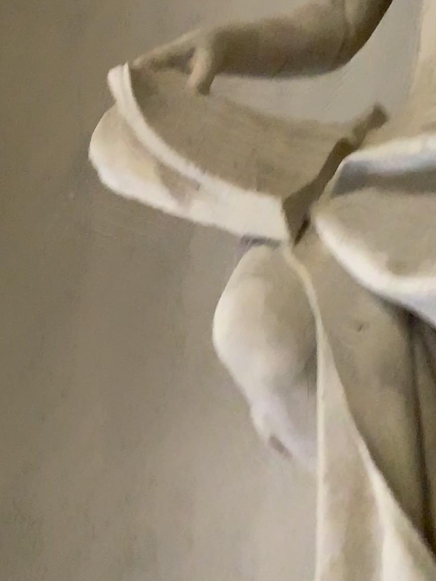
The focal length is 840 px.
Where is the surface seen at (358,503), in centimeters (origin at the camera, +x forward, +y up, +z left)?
(123, -31, -20)

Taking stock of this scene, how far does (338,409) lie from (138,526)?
144cm

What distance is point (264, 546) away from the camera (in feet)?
8.18

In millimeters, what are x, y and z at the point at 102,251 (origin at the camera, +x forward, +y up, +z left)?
(2674, 123, 361)

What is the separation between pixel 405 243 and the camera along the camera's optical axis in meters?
1.18

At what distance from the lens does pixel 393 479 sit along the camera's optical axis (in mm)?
1165

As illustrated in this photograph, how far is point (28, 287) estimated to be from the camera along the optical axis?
2.57 metres

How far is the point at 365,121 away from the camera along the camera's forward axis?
64.6 inches

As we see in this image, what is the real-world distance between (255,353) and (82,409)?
4.28 ft

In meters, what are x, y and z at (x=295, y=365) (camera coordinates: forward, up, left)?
(1.34, -0.12, -0.12)

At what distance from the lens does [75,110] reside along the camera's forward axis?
276cm

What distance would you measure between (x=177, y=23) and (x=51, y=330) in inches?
45.3

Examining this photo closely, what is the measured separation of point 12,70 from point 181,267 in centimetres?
82

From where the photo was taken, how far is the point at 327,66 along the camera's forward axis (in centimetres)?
210

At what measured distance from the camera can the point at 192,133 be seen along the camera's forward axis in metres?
1.56

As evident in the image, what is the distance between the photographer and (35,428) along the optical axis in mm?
2490
